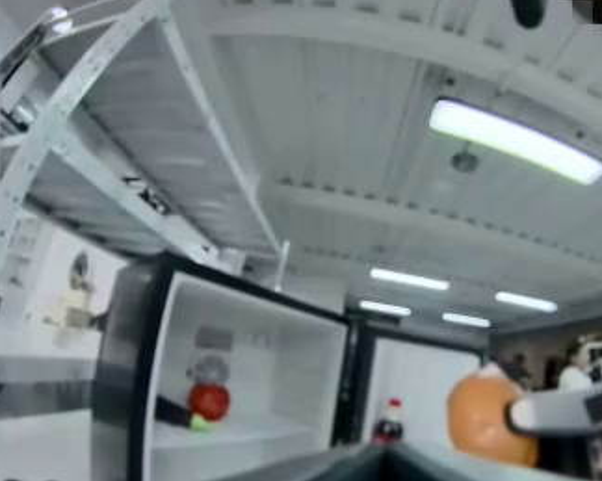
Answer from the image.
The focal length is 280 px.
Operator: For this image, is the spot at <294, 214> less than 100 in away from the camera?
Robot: No.
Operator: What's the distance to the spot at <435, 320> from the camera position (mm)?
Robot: The camera is separated from the spot at <435, 320> by 4954 mm.
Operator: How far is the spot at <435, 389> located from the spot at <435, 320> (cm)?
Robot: The actual distance between the spot at <435, 389> and the spot at <435, 320> is close to 512.2 cm.
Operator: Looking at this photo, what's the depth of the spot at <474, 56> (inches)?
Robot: In camera coordinates, the spot at <474, 56> has a depth of 47.7 in.
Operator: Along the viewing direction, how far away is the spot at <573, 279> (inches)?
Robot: The spot at <573, 279> lies at roughly 116.3 in from the camera.
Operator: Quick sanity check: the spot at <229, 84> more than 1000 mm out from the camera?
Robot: Yes.
